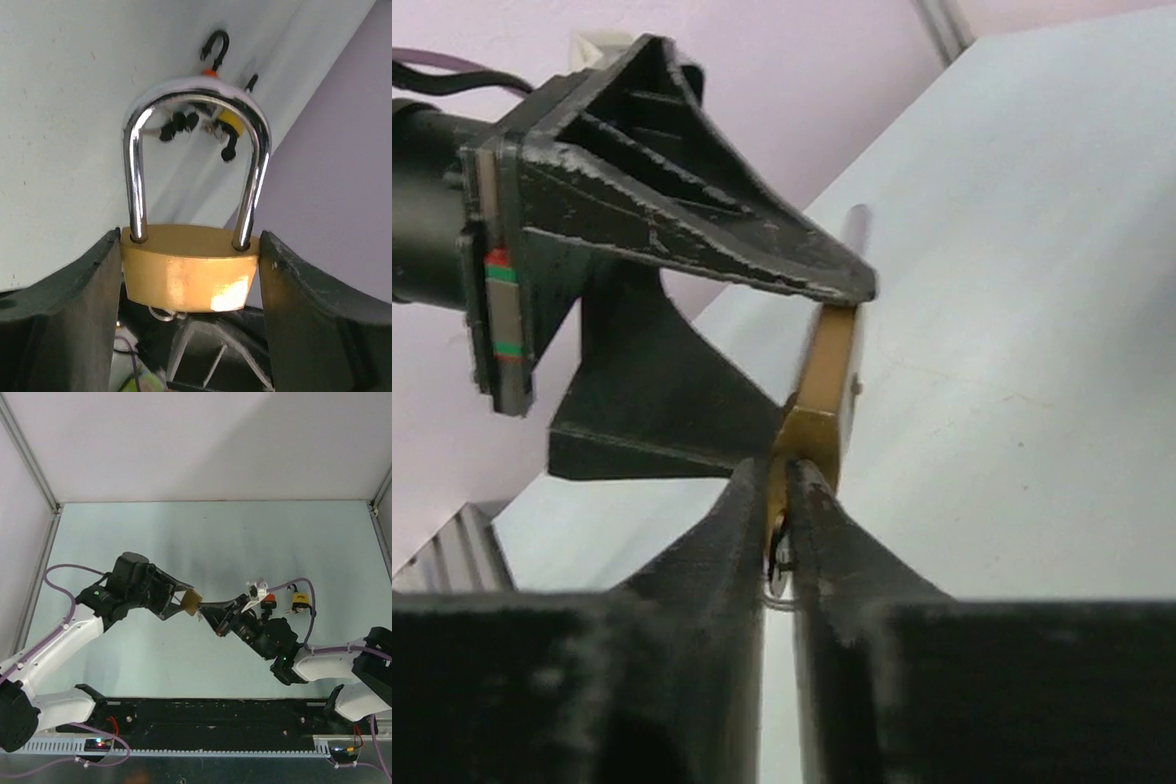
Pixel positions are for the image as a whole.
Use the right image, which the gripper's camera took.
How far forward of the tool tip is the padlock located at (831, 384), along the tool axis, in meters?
0.014 meters from the fingertips.
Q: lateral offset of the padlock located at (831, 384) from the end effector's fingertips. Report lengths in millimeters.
Maybe 11 millimeters right.
